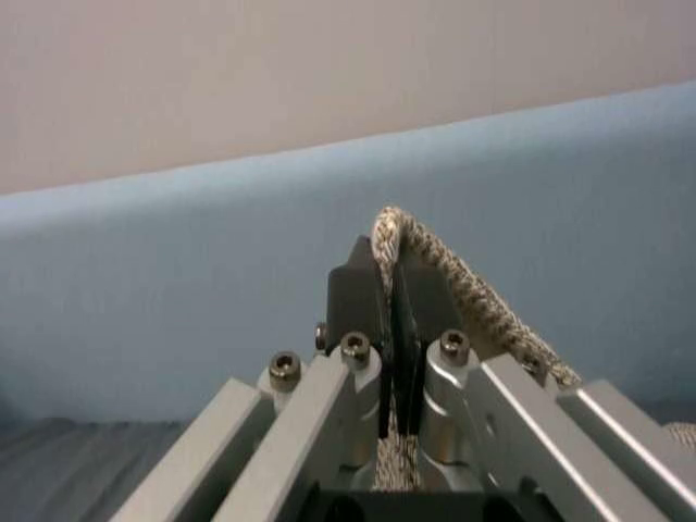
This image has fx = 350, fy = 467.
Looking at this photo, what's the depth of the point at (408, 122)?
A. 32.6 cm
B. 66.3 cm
B.
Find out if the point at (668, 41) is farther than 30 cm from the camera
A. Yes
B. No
A.
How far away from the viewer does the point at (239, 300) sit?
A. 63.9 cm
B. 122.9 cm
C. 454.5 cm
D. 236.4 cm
A.
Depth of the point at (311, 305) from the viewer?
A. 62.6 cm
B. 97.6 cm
A.
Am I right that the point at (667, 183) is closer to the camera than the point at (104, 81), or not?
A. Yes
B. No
A.
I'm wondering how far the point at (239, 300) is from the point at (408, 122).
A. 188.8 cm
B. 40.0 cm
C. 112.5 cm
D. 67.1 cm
B.
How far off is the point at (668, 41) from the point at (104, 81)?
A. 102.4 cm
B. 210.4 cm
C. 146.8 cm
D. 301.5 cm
A.
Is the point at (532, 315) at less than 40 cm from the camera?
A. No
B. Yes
A.
